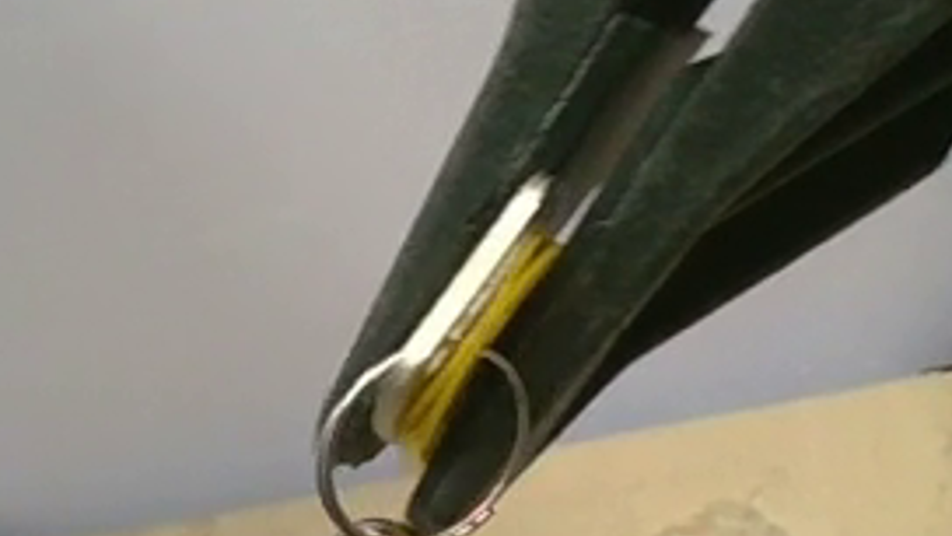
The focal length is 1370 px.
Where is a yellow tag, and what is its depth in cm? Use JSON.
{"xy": [428, 408], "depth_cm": 11.7}
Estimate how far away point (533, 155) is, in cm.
11.1
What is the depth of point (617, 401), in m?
0.79
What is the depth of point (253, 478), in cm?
85.7
